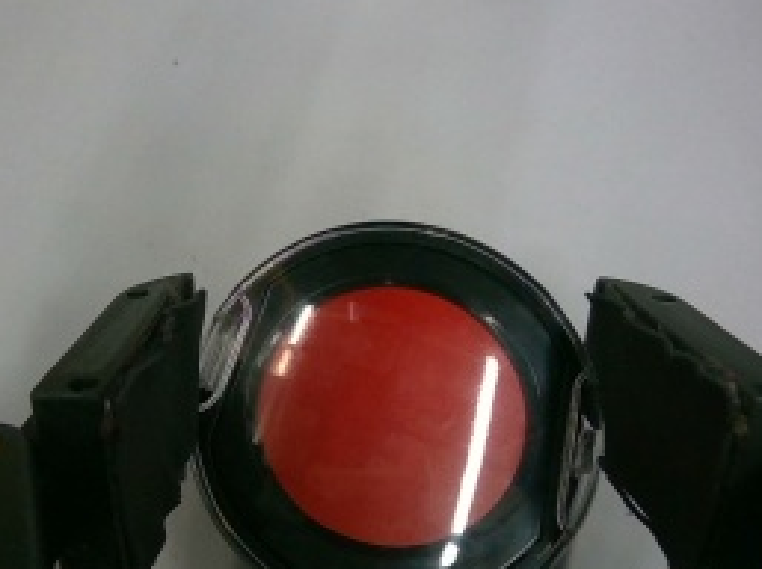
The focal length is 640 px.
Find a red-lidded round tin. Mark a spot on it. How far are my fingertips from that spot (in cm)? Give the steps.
Where the fingertips would meet: pixel (390, 336), depth ≈ 11.2 cm
Red-lidded round tin: pixel (392, 440), depth ≈ 8.0 cm
Ahead = object depth − fingertip depth = 8.0 − 11.2 = -3.2 cm
Right of the fingertips ≈ -0.3 cm
Down from the fingertips ≈ 1.1 cm
Distance = √(ahead² + right² + down²) = √((-3.2)² + (-0.3)² + 1.1²) = 3.4 cm
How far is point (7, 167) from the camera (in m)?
0.139
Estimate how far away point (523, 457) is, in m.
0.081
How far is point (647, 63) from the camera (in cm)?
14.6
